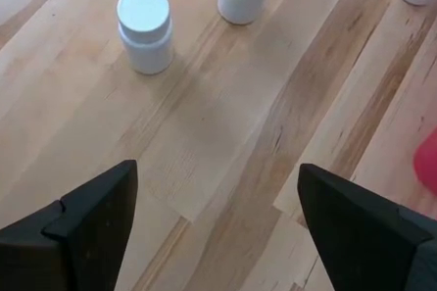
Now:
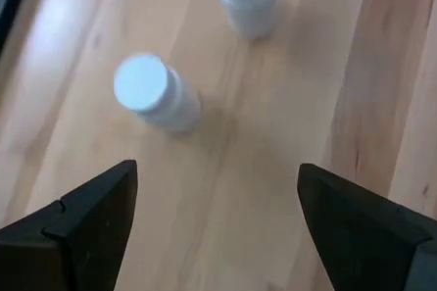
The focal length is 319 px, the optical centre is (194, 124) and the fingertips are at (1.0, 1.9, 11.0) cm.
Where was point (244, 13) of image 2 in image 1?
out of view
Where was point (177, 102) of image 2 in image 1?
[162, 42]
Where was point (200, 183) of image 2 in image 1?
[148, 121]
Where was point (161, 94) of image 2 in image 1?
[158, 25]
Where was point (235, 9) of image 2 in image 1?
out of view
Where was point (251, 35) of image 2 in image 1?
[232, 19]
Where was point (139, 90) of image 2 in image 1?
[141, 14]
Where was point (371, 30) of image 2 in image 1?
[317, 54]
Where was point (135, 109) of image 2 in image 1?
[130, 28]
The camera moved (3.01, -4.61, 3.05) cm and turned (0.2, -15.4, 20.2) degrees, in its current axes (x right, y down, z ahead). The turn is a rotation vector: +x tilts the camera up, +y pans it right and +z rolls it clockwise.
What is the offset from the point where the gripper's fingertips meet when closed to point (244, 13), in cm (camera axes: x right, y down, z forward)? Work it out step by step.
Same point in image 1: out of view, so can't triangulate
Estimated depth ~ 21.1 cm
Right of the camera = (x - centre x) * depth / focal length = (244 - 194) * 21.1 / 319 = 3.3 cm
Down from the camera = (y - centre y) * depth / focal length = (13 - 124) * 21.1 / 319 = -7.3 cm
From the fingertips = (right, down, depth) - fingertips = (3.3, -7.3, 21.1) - (1.0, 1.9, 11.0) = (2.3, -9.2, 10.1) cm
Between the fingers? no
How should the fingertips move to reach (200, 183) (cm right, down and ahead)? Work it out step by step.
Same point in image 1: (148, 121)
Lens distortion: small
Without the rotation = (148, 121) rotated by (-0.2, 15.4, -20.2) degrees = (234, 123)
Disparity in y = 123 - 183 = -60 px
Pixels from centre = 123 - 124 = -1 px
Depth = (focal length * move down - pixels from centre * move ahead) / disparity = (319 * (-4.61) - (-1) * 3.05) / (-60) = (-1470.59 - (-3.05)) / (-60) = -1467.54 / (-60) = 24.5 cm
Right of the camera = (x - centre x) * depth / focal length = (200 - 194) * 24.5 / 319 = 0.5 cm
Down from the camera = (y - centre y) * depth / focal length = (183 - 124) * 24.5 / 319 = 4.5 cm
From the fingertips = (right, down, depth) - fingertips = (0.5, 4.5, 24.5) - (1.0, 1.9, 11.0) = (-0.5, 2.6, 13.5) cm
Between the fingers? no
